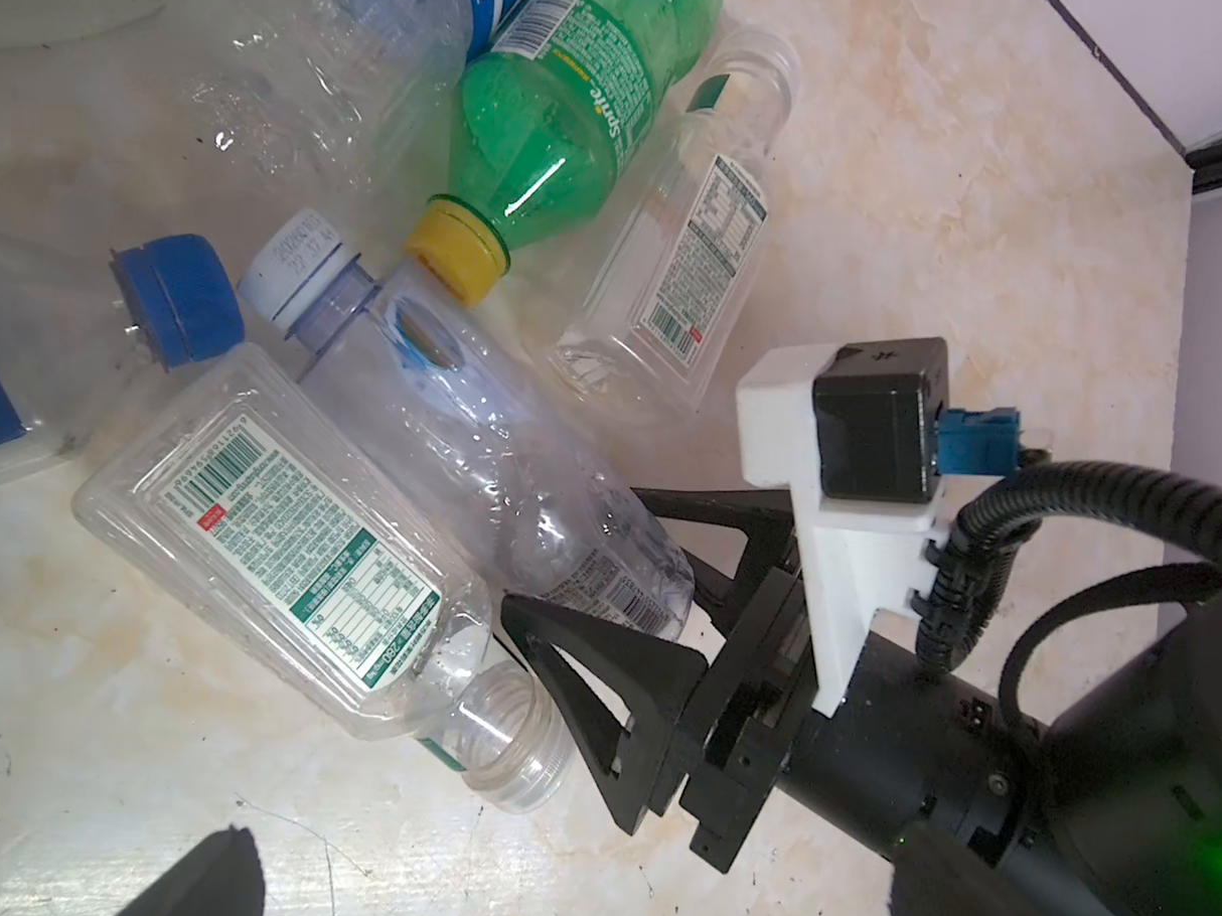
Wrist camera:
For the green-white label at <260, 504> versus the green bottle at <602, 39>, the deeper object is the green bottle.
The actual length of the green-white label at <260, 504> is close to 7.4cm.
